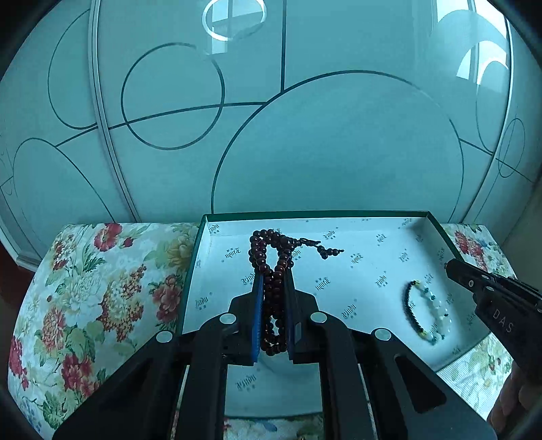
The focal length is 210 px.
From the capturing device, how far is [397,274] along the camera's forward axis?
219 millimetres

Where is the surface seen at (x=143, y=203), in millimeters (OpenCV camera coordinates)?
(-223, -40, 305)

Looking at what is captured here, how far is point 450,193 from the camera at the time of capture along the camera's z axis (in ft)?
0.998

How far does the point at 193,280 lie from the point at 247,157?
0.169 metres

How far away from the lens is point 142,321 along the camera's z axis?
16.9 centimetres

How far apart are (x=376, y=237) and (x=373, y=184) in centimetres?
8.6

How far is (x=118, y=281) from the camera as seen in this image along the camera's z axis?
0.658 feet

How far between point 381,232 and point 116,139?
41.6 centimetres

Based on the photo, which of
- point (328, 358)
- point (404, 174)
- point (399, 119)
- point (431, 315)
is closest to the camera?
point (328, 358)

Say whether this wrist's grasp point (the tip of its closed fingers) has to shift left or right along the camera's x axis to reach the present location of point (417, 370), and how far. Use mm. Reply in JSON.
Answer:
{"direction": "right", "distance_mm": 46}

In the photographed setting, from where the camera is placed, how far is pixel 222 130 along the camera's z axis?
0.238 m

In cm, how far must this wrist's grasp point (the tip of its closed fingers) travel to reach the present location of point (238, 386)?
10.3

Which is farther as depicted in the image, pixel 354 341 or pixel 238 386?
pixel 238 386

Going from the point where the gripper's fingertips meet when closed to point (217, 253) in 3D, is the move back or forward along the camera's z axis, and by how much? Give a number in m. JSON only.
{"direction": "forward", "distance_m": 0.112}

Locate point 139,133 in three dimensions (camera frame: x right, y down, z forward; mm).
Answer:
(-188, -131, 225)

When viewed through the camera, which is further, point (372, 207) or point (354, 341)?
point (372, 207)

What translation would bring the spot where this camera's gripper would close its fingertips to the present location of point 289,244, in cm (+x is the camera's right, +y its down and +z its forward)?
(1.1, -2.3, 0.8)

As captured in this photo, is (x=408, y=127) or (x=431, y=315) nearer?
(x=431, y=315)

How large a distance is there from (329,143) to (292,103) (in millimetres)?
72

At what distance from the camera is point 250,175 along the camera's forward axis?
11.17 inches

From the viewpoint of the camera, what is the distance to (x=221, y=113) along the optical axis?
0.223m

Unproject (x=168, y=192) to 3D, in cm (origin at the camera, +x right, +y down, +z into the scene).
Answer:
(-16.5, -5.4, 29.4)

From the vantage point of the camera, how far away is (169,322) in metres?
0.173

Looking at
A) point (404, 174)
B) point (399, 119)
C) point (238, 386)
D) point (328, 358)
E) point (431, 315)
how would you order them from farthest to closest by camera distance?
point (404, 174) > point (399, 119) > point (431, 315) > point (238, 386) > point (328, 358)

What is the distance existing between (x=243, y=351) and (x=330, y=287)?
16.6cm

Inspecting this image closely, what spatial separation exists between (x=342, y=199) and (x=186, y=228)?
0.237 meters

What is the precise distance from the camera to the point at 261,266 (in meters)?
0.124
